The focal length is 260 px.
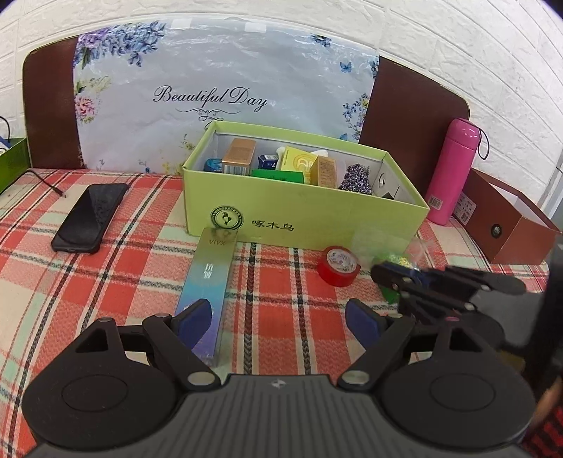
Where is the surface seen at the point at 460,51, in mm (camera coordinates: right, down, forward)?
(324, -330, 287)

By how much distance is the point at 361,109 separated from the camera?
13.93 inches

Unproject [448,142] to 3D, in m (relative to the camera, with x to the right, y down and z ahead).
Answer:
(0.289, -0.163, 0.353)

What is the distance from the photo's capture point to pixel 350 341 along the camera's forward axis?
0.23 meters

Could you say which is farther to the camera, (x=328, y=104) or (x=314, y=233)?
(x=328, y=104)

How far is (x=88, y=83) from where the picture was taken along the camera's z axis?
0.28 m

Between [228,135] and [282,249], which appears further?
[228,135]

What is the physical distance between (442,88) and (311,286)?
39.2 cm

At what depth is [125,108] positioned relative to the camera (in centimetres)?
32.2

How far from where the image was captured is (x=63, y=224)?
0.823ft

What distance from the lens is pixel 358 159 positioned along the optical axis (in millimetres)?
387

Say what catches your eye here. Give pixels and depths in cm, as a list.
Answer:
- black phone (90,217): 27.1 cm
- green box (299,211): 27.1 cm
- red tape roll (339,266): 27.6 cm
- long blue-gradient box (208,285): 22.0 cm

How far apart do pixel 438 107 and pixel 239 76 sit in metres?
0.33

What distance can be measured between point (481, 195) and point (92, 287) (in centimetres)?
61.4

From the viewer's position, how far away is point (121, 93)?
1.002 feet

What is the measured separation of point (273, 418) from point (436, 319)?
144 mm

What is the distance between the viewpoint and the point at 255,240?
0.30 meters

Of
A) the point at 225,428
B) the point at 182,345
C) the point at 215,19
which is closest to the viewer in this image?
the point at 225,428
